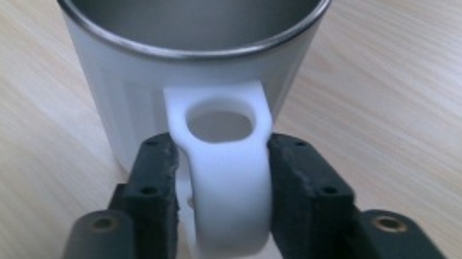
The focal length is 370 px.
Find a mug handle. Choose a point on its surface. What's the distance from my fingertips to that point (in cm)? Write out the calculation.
Where the fingertips would meet: at (219, 163), depth ≈ 11.2 cm
Mug handle: at (212, 180), depth ≈ 8.8 cm
Forward = object depth − fingertip depth = 8.8 − 11.2 = -2.4 cm
Right of the fingertips ≈ -0.4 cm
Down from the fingertips ≈ 0.3 cm
Straight-line distance = √(forward² + right² + down²) = √((-2.4)² + (-0.4)² + 0.3²) = 2.5 cm
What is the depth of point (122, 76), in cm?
10.6
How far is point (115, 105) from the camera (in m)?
0.132
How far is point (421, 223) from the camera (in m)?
0.177
